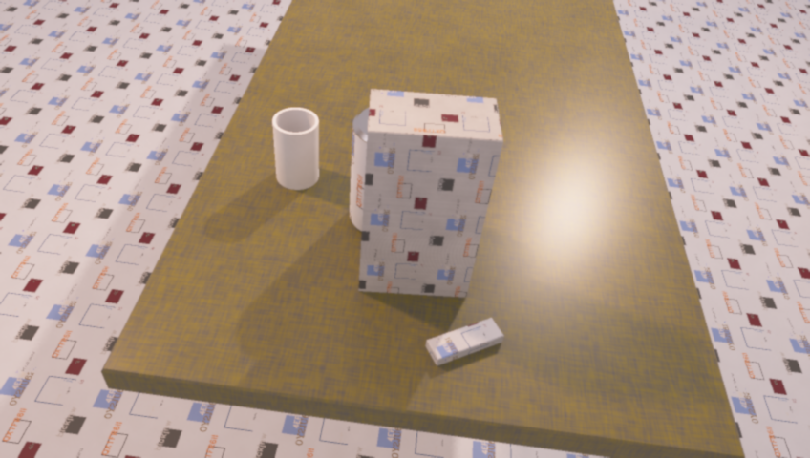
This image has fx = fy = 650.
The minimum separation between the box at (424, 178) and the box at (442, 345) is 3.5 centimetres.
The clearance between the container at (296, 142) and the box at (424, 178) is 10.5 centimetres.
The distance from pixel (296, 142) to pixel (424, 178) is 19.9 centimetres.
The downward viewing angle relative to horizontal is 44 degrees.
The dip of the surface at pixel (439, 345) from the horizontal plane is 0 degrees.
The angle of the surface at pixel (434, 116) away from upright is 90 degrees.
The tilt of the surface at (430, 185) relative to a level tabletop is 90 degrees.
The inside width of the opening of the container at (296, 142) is 4.1 centimetres.
